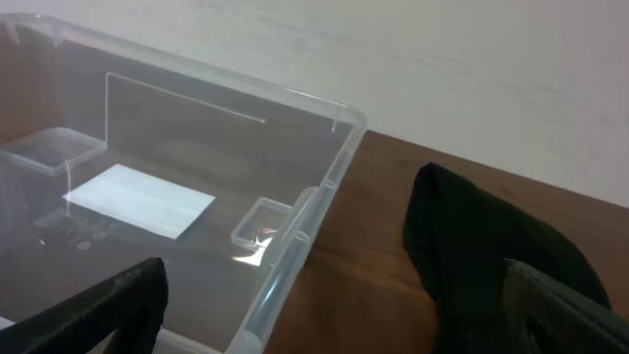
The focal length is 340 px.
distance left right from fingers to the black garment at (x=469, y=231)? Report lengths in mm. A rough figure will do.
Answer:
Right: 144 mm
Along the gripper's forward direction, how far do the fingertips have left to the black garment at (x=469, y=231)? Report lengths in mm. A rough figure will do.
Answer:
Roughly 233 mm
